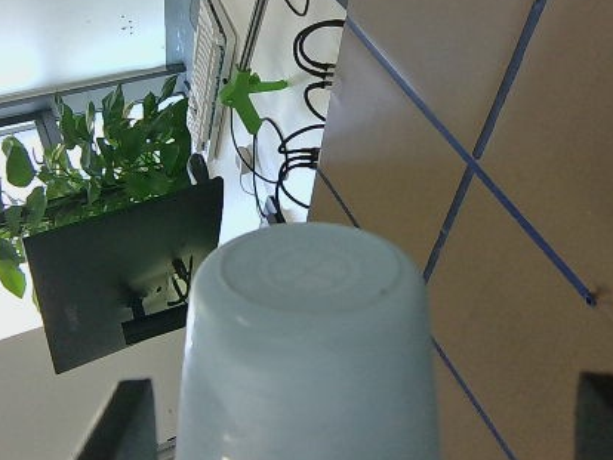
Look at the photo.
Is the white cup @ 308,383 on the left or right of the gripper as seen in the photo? left
